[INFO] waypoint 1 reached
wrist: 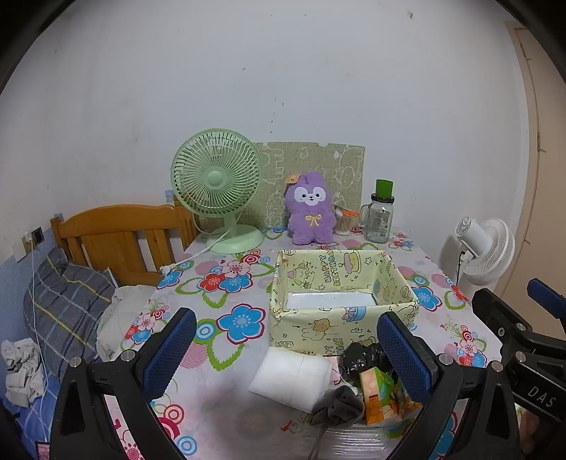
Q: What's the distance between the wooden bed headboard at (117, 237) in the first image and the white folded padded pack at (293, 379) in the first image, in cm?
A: 87.3
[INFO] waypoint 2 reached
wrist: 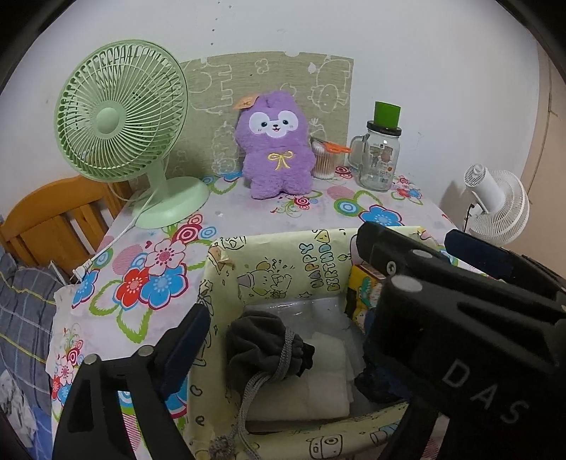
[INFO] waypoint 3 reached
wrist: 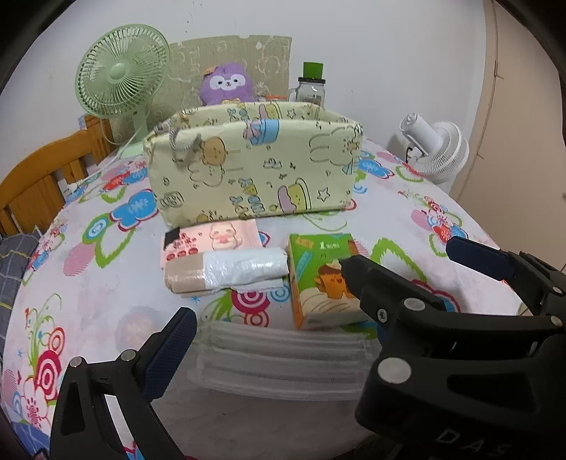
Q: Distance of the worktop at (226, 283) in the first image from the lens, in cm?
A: 45.6
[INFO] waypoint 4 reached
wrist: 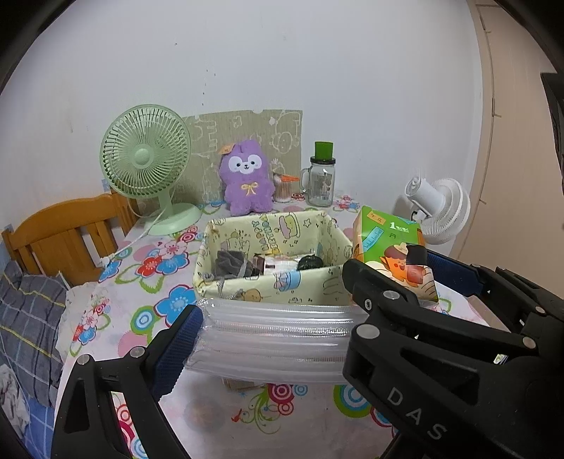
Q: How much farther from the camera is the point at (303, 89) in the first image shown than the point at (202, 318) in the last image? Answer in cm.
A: 43.3
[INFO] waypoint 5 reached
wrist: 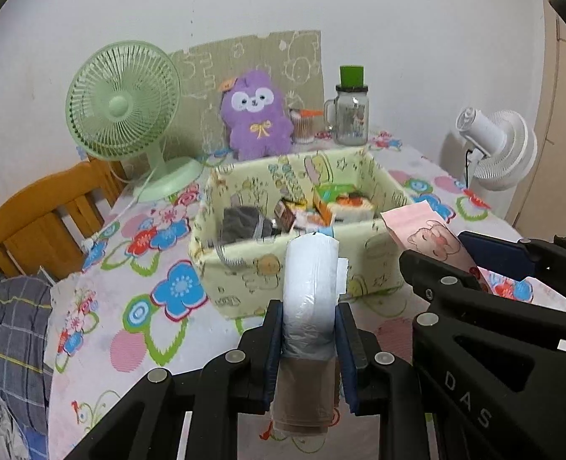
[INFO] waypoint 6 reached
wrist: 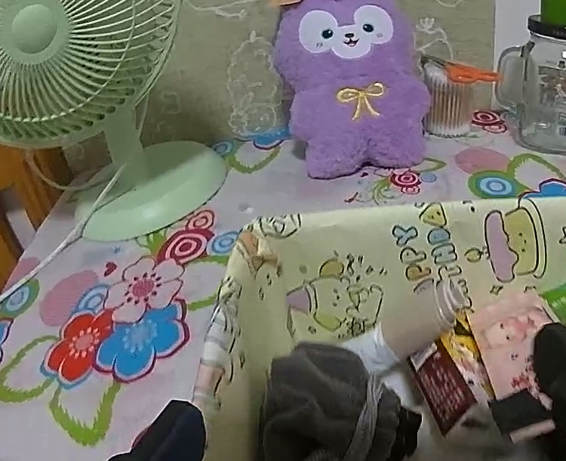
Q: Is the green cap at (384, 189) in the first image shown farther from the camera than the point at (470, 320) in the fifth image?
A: yes
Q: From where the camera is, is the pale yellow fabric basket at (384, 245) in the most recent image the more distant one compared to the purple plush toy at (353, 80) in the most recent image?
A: no
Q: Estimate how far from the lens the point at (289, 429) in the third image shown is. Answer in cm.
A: 9.2
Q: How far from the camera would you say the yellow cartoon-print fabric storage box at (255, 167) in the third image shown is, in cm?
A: 17.2
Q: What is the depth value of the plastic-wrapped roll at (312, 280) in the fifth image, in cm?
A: 11.5
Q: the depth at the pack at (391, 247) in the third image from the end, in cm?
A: 12.9
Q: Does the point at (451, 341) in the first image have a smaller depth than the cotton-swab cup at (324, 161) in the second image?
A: yes
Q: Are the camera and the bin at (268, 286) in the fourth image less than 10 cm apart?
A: no
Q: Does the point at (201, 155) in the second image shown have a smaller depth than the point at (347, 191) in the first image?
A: yes
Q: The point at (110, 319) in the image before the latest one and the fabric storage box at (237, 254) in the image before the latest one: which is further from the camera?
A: point at (110, 319) in the image before the latest one
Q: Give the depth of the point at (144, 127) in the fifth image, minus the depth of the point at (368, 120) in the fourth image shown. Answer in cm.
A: -26.7
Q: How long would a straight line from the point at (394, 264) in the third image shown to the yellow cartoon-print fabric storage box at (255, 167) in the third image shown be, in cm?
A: 15.2
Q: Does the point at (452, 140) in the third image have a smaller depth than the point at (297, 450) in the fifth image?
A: no
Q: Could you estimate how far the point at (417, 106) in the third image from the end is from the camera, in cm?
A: 62.8
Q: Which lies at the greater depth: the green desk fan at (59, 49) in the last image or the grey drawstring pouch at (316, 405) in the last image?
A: green desk fan
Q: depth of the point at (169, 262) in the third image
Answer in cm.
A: 15.7
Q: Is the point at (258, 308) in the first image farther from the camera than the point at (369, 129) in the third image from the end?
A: no
